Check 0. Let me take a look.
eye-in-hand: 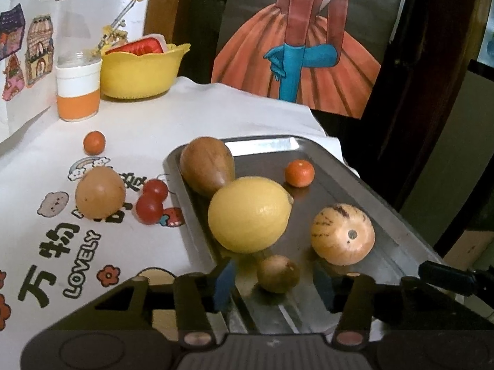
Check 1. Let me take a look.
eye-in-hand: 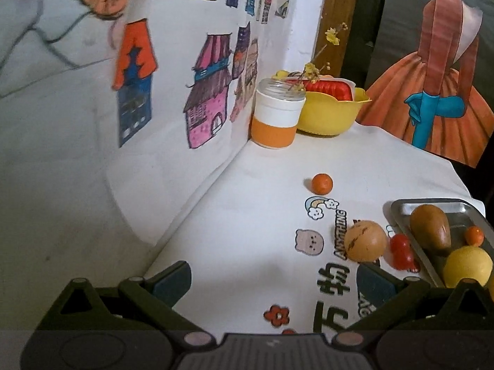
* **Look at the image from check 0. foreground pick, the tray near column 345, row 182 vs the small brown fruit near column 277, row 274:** The small brown fruit.
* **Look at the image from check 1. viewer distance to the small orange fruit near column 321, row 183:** 14 in.
